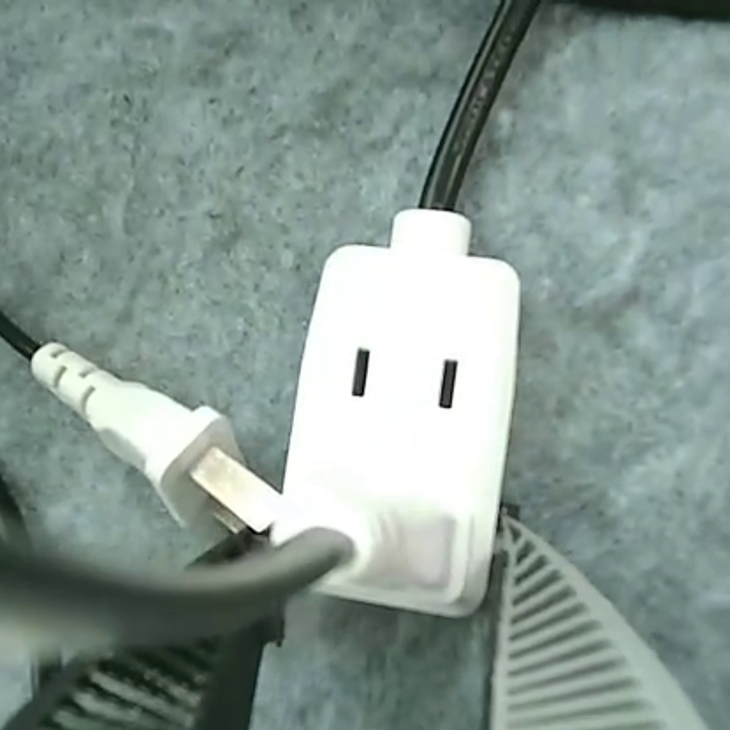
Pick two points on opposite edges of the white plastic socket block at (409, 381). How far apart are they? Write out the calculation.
True size ≈ 5.6 cm
Opposite edges: (373, 602), (437, 211)
Size in the image = √((437 - 373)² + (602 - 211)²) = 396 px
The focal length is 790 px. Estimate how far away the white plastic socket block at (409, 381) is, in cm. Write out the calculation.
Depth = focal length · true size / size in the image = 790 · 5.6 / 396 = 11.2 cm
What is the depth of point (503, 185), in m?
0.124
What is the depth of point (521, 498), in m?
0.124
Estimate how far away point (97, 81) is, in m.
0.143
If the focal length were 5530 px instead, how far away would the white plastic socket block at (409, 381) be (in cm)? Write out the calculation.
Depth = focal length · true size / size in the image = 5530 · 5.6 / 396 = 78.2 cm
